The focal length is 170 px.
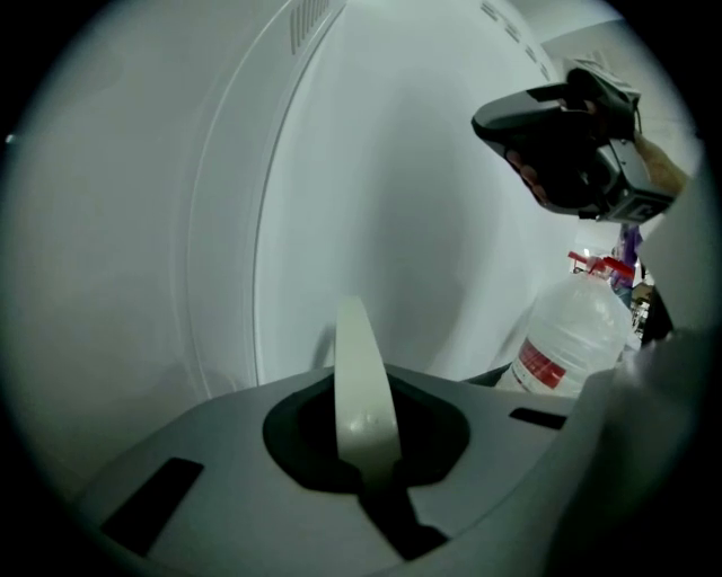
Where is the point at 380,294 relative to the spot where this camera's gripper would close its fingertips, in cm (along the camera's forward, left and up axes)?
(10.7, -1.7, 4.1)

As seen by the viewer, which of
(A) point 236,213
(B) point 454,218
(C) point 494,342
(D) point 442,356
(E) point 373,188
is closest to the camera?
(A) point 236,213

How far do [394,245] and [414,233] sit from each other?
3.2 centimetres

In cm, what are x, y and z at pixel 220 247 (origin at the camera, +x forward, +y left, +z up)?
(14.6, 14.7, 4.0)

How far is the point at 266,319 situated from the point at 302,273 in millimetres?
72

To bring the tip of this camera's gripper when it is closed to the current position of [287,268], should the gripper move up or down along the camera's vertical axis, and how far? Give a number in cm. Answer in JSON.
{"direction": "up", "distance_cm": 7.2}

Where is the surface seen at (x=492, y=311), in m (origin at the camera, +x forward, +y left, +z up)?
(0.307, -0.279, -0.056)

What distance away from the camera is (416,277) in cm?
22.5

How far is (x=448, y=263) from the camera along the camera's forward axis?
233mm

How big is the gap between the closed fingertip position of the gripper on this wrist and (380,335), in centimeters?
13.1

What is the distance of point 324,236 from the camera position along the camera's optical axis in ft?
0.577

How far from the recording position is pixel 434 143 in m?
0.172

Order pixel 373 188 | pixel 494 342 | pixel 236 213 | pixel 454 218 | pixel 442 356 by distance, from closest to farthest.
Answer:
1. pixel 236 213
2. pixel 373 188
3. pixel 454 218
4. pixel 442 356
5. pixel 494 342

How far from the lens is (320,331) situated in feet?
0.686

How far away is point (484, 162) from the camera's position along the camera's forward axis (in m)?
0.199

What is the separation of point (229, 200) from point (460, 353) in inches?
17.83

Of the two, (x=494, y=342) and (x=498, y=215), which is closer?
(x=498, y=215)

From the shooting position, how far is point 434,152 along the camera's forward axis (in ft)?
0.579

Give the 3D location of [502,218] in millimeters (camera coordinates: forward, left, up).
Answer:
(241, -254, 121)

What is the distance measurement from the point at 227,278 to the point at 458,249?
30.4cm

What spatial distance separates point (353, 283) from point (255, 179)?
0.156 metres

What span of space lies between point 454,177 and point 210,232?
304 mm

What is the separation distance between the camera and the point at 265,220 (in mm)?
155

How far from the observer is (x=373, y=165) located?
0.165 m

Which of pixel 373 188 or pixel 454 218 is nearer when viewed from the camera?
pixel 373 188

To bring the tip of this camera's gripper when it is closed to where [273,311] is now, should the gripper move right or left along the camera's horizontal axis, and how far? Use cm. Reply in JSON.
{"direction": "left", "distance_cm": 11.0}

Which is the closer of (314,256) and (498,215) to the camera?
(314,256)
